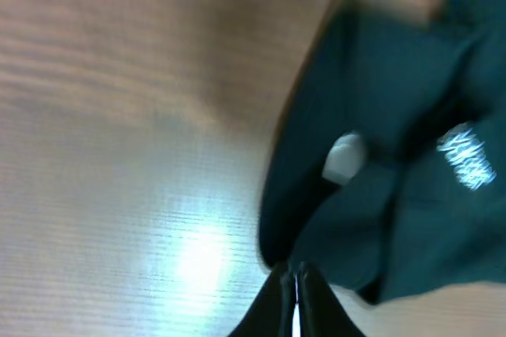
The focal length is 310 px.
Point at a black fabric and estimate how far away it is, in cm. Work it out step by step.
Position in the image: (405, 233)
Edge pixels: (426, 31), (426, 291)
Span in pixels = 291 - 31 = 260 px
True span: about 19.4 cm
Depth = focal length * true span / span in pixels = 310 * 19.4 / 260 = 23.1 cm
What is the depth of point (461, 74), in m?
0.214
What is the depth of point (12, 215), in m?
0.189
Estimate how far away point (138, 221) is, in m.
0.203
